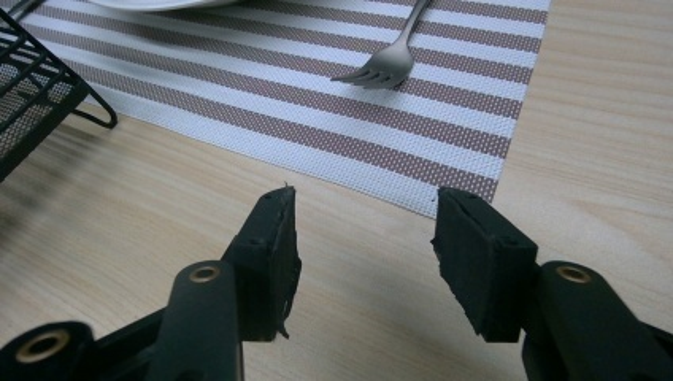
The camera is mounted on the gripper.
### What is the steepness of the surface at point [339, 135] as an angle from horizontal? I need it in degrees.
0 degrees

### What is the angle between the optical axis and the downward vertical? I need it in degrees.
30 degrees

